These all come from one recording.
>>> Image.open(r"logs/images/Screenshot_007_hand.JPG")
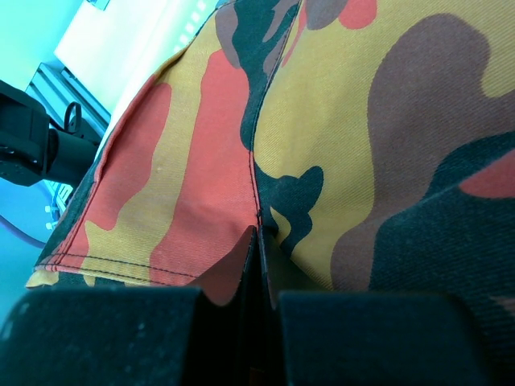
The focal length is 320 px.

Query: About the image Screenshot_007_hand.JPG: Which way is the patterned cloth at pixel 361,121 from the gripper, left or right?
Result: Right.
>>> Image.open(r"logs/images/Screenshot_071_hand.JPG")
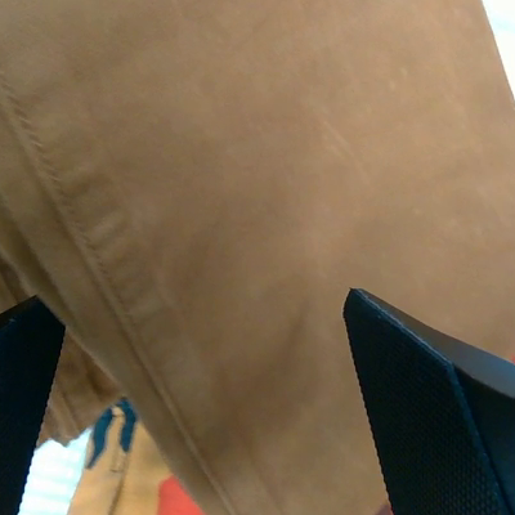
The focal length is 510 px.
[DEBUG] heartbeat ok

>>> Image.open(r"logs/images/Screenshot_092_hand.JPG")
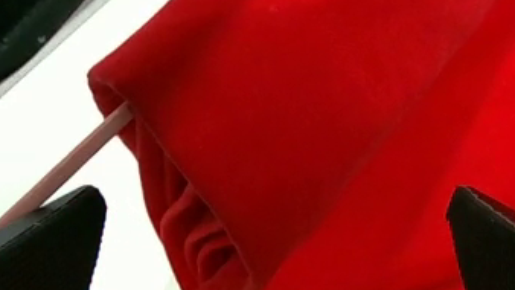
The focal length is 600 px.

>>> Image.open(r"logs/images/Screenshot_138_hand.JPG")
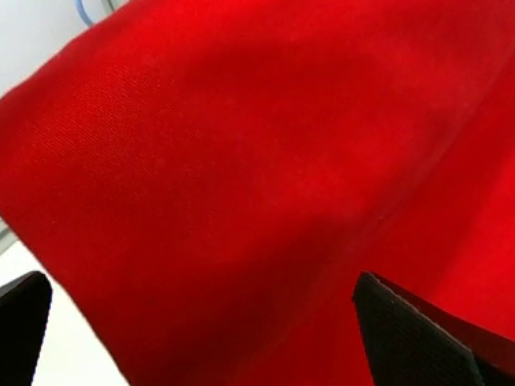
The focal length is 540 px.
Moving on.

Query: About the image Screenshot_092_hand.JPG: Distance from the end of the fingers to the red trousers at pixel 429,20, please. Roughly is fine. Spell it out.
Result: Eight centimetres.
